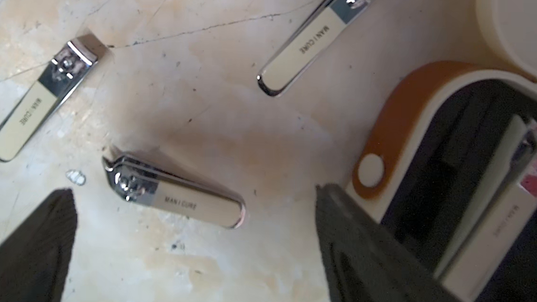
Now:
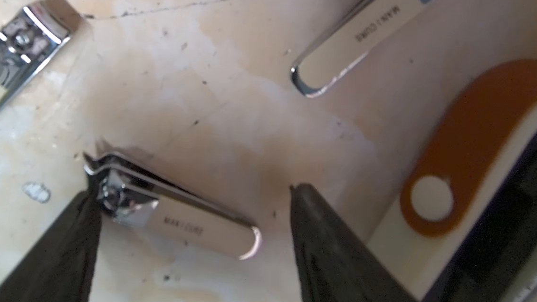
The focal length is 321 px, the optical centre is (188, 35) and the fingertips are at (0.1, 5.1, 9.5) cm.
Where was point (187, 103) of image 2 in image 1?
[182, 106]
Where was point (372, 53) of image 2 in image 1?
[314, 61]
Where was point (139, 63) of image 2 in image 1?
[147, 78]
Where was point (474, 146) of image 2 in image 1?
[398, 127]
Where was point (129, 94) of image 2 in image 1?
[140, 101]
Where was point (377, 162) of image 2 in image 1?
[333, 147]
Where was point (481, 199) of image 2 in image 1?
[401, 167]
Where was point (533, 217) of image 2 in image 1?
[460, 184]
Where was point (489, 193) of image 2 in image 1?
[407, 163]
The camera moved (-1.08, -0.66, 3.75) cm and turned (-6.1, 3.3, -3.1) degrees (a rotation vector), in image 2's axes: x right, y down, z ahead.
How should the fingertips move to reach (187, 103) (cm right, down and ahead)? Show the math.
Match in image 1: (182, 106)
Lens distortion: small
Corrected for the turn = (182, 106) rotated by (6.1, -3.3, 3.1) degrees = (161, 70)
Shift in y = 70 - 103 = -33 px
Pixels from centre = 70 - 35 = 35 px
Depth = (focal length * move down - pixels from centre * move ahead) / shift = (321 * (-0.66) - 35 * 3.75) / (-33) = (-211.86 - 131.25) / (-33) = -343.11 / (-33) = 10.4 cm
Right of the camera = (x - centre x) * depth / focal length = (187 - 188) * 10.4 / 321 = 0.0 cm
Down from the camera = (y - centre y) * depth / focal length = (103 - 35) * 10.4 / 321 = 2.2 cm
Offset = (right, down, depth) - fingertips = (0.0, 2.2, 10.4) - (0.1, 5.1, 9.5) = (-0.1, -2.9, 0.9) cm
Is that point where the fingertips would close? no
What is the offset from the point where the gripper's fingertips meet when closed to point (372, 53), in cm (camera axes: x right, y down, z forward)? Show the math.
Match in image 1: (314, 61)
Lens distortion: small
Corrected for the turn = (314, 61) rotated by (6.1, -3.3, 3.1) degrees = (292, 33)
Shift in x = 292 - 372 = -80 px
Pixels from centre = 292 - 188 = 104 px
Depth = (focal length * move right - pixels from centre * move ahead) / shift = (321 * (-1.08) - 104 * 3.75) / (-80) = (-346.68 - 390) / (-80) = -736.68 / (-80) = 9.2 cm
Right of the camera = (x - centre x) * depth / focal length = (372 - 188) * 9.2 / 321 = 5.3 cm
Down from the camera = (y - centre y) * depth / focal length = (53 - 35) * 9.2 / 321 = 0.5 cm
Offset = (right, down, depth) - fingertips = (5.3, 0.5, 9.2) - (0.1, 5.1, 9.5) = (5.2, -4.6, -0.3) cm
Is that point where the fingertips would close? no
